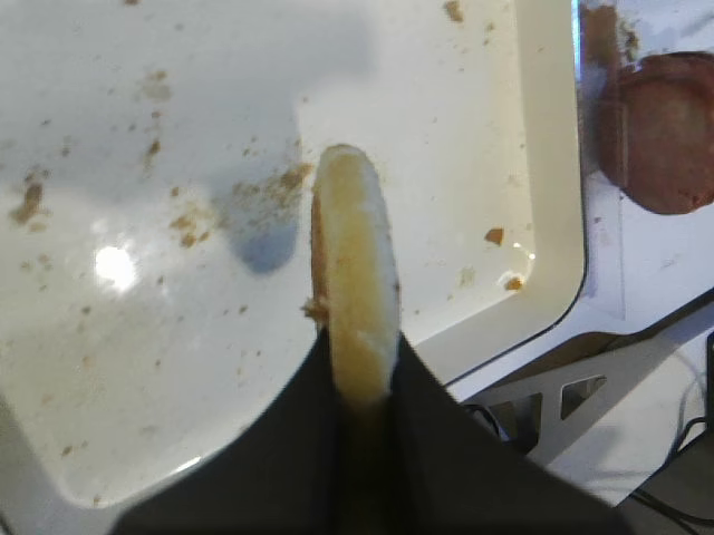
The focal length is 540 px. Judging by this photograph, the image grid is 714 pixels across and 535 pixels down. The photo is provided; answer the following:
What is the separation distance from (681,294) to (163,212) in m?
0.324

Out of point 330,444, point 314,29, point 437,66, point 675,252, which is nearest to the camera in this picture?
point 330,444

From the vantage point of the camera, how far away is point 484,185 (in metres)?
0.256

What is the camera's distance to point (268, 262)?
219mm

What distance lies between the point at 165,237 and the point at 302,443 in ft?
0.471

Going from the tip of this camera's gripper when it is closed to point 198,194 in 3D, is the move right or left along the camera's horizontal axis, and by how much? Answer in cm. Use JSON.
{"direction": "left", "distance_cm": 6.0}

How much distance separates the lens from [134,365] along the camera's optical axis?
206mm

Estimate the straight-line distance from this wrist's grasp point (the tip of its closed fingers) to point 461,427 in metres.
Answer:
0.046

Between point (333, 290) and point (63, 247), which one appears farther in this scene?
point (63, 247)

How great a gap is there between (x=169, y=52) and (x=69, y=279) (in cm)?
8.4

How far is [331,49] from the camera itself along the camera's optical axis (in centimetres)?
20.8

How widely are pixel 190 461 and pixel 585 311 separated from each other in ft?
0.706

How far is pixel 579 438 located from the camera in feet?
1.573

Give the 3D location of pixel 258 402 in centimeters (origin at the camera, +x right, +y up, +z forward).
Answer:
(-4.3, -6.9, 23.4)

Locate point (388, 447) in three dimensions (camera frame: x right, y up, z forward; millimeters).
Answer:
(5, -34, 90)

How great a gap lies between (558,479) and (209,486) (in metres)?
0.040

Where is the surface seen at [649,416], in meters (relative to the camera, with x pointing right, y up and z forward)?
(0.244, -0.146, 0.461)

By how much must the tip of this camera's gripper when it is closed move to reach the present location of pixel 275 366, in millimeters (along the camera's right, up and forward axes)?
(-36, -25, 112)

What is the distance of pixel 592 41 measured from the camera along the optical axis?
0.253 m

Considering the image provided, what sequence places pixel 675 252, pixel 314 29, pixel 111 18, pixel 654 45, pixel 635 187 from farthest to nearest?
pixel 675 252 → pixel 654 45 → pixel 635 187 → pixel 314 29 → pixel 111 18

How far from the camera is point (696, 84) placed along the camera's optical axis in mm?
225

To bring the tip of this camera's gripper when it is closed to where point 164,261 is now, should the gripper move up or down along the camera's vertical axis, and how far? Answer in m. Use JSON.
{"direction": "up", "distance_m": 0.021}

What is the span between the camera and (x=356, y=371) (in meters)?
0.091

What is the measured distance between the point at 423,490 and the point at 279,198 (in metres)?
0.165

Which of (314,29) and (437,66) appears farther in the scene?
(437,66)

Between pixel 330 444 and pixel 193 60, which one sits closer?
pixel 330 444

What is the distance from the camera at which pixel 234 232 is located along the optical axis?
0.210 m
